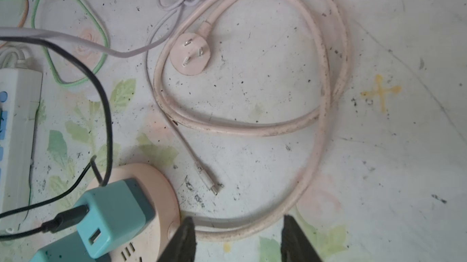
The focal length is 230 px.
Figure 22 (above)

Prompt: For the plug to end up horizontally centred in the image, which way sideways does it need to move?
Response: right

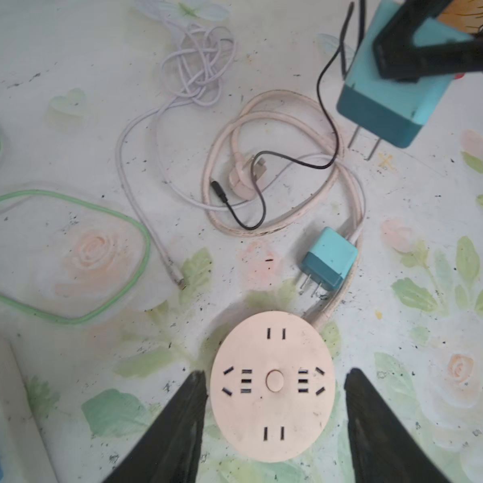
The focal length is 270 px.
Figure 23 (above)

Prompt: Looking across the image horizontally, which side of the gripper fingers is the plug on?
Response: right

